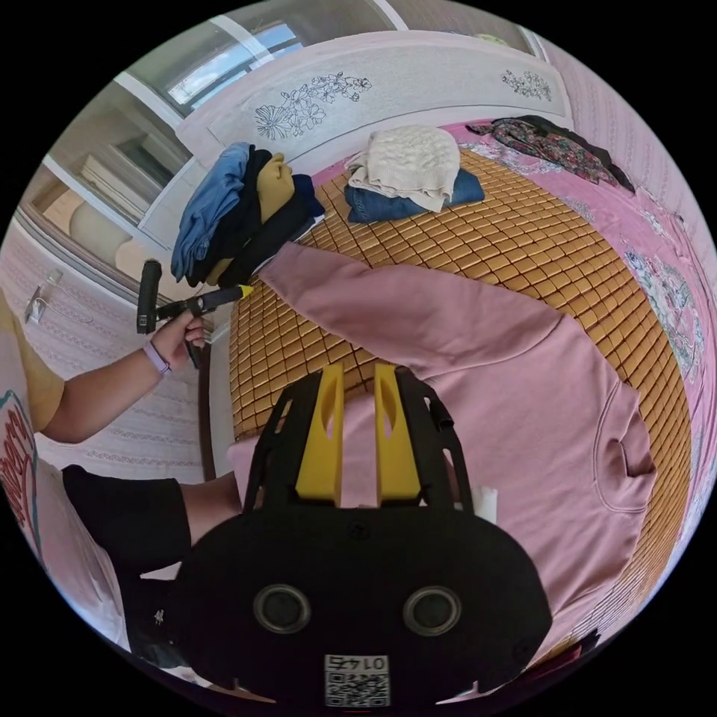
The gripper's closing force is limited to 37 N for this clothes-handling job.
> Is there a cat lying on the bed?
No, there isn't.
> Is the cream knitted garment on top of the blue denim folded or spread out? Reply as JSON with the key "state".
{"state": "folded"}
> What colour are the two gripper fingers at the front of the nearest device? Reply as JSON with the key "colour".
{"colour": "yellow"}
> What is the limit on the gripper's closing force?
The closing force is limited to 37 N.
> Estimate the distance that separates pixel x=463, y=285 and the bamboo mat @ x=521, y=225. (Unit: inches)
7.9
